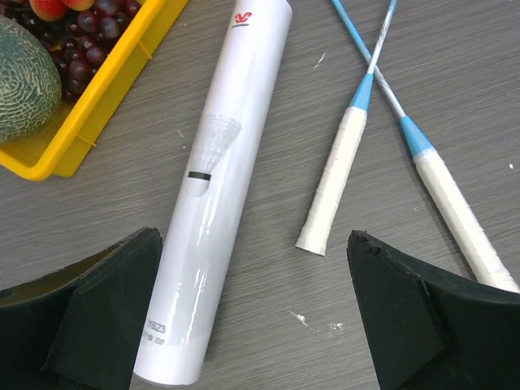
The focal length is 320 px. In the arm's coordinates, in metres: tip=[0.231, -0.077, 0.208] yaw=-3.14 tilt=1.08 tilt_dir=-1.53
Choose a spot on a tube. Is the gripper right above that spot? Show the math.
Tube: pixel (201, 236)
Where the gripper would land: (269, 250)
Offset right in the image: about -0.059 m
Offset up in the image: about 0.011 m
Image right, in the arm's axes = (cos(yaw), sin(yaw)) = (cos(-3.14), sin(-3.14)) = (-1.000, -0.002)
Image up, in the arm's axes = (-sin(yaw), cos(yaw)) = (0.002, -1.000)
Move = offset right * image right + offset up * image up = -0.059 * (-1.000, -0.002) + 0.011 * (0.002, -1.000) = (0.059, -0.011) m
Goal = tip + move = (0.231, -0.077) + (0.059, -0.011) = (0.290, -0.088) m
Length of the move = sqrt(0.059^2 + (-0.011)^2) = 0.060 m
Lined up (within 0.02 m)? 0.060 >= 0.02, so no
